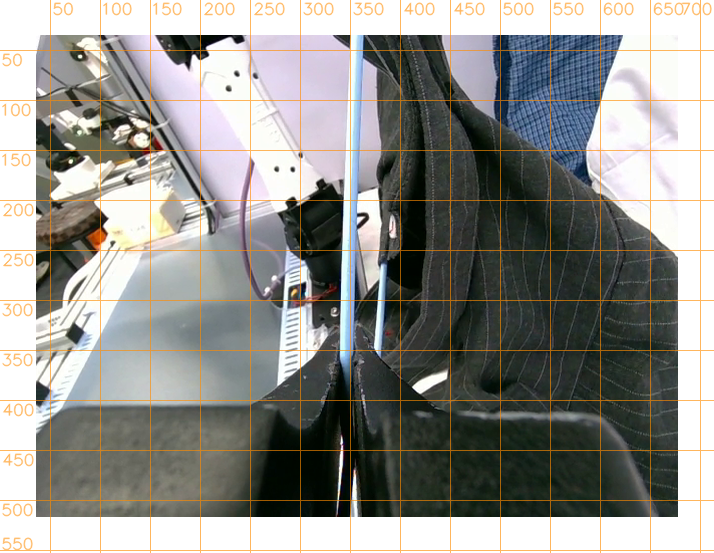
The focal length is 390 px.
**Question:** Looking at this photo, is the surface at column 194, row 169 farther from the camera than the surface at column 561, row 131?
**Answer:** yes

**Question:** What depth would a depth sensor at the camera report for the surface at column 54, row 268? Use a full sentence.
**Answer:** The photo places the surface at column 54, row 268 at a depth of 258.0 cm.

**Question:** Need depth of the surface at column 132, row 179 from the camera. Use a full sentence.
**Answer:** Along the camera's viewing axis, the surface at column 132, row 179 is 114.6 cm out.

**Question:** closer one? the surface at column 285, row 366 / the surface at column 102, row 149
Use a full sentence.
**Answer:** Of the surface at column 285, row 366 and the surface at column 102, row 149, nearest the camera position is the surface at column 285, row 366.

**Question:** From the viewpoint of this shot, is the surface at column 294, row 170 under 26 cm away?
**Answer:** no

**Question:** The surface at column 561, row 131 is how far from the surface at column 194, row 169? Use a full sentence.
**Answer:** The vector from the surface at column 194, row 169 to the surface at column 561, row 131 has a length of 64.8 cm.

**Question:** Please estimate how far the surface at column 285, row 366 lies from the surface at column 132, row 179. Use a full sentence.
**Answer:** The segment joining the surface at column 285, row 366 and the surface at column 132, row 179 has a length of 95.1 cm.

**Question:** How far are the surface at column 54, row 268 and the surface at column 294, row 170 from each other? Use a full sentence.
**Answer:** The surface at column 54, row 268 and the surface at column 294, row 170 are 286.2 cm apart.

